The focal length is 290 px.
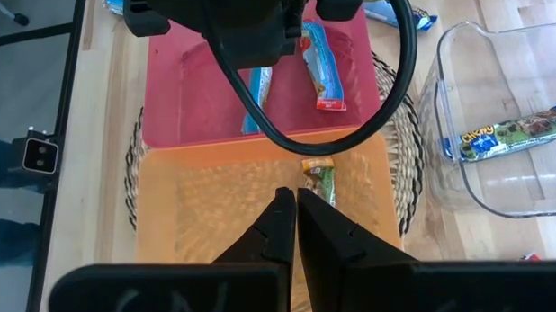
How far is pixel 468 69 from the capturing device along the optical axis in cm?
35.1

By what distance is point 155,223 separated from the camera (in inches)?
12.68

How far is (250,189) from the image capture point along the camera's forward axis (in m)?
0.354

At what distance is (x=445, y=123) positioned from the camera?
12.89 inches

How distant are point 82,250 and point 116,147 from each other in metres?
0.142

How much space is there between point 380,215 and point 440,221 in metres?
0.064

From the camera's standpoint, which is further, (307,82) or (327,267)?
(307,82)

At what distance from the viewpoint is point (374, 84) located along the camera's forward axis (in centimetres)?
29.7

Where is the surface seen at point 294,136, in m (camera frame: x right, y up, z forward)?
(0.016, 0.020, 0.293)

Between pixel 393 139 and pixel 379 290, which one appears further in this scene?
pixel 393 139

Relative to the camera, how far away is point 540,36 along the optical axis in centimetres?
34.7

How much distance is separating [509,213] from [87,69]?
1.939 ft

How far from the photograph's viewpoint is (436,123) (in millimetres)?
336

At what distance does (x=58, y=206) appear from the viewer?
1.305 ft

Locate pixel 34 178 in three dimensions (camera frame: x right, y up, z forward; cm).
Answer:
(-32.3, -3.0, 38.0)

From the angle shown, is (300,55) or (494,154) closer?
(494,154)

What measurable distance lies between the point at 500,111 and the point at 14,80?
7.110ft

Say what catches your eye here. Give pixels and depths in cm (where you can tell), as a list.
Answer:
- clear bin [462, 173]
- orange bin [193, 196]: 36.5 cm
- mat [134, 164]
